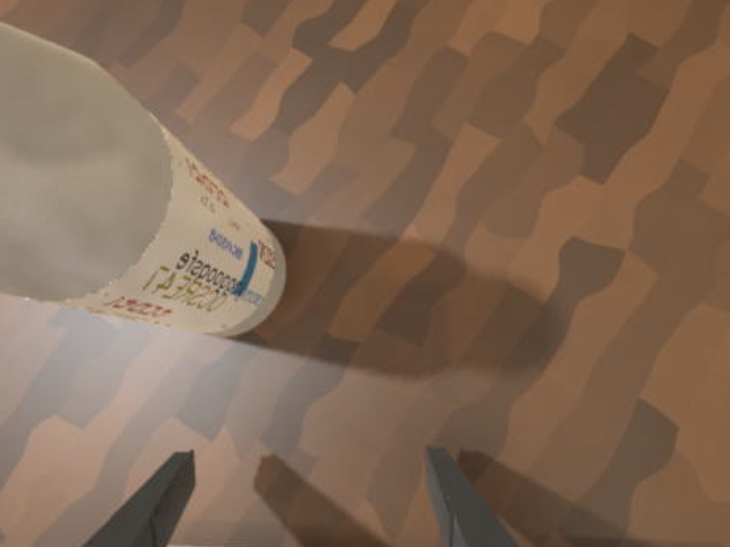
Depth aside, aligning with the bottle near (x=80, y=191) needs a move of 0.03 metres to the left and 0.08 metres up.
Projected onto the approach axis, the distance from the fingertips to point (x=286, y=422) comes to 0.02 metres.
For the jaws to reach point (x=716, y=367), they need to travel 0.12 metres to the right, 0.03 metres up and 0.01 metres forward.
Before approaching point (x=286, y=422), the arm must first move 0.01 metres to the left and 0.00 metres up.
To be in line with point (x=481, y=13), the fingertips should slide 0.06 metres to the right.
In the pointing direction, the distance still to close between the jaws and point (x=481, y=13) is 0.07 metres.
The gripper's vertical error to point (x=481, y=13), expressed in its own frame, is 0.15 metres up.
